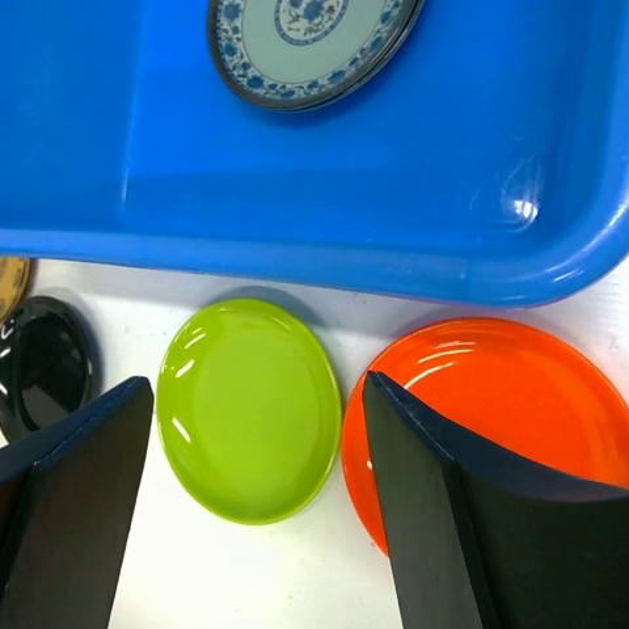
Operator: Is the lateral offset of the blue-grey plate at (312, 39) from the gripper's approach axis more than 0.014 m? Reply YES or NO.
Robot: YES
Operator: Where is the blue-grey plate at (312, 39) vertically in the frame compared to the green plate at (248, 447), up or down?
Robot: up
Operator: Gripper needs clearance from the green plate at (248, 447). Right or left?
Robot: right
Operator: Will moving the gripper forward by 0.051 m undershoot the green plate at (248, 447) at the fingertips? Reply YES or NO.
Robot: YES
